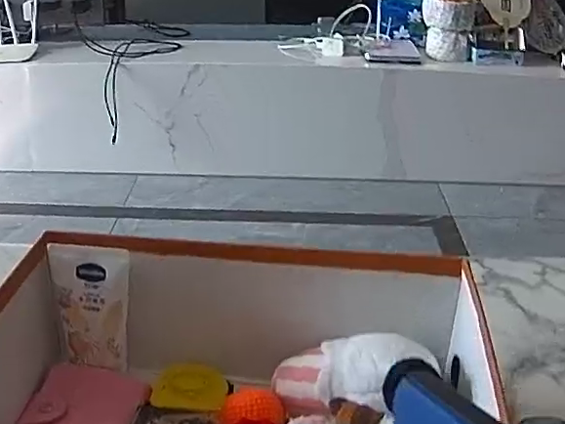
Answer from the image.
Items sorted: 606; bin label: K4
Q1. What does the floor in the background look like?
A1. It is made of grey tiles with a darker grey strip running across it.

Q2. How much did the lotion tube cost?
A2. Can't tell from the photo.

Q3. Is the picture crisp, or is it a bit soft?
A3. It is a bit soft, with fine details such as small print hard to make out.

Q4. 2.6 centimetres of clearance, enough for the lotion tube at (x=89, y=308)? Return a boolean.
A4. false

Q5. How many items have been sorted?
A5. 606 items

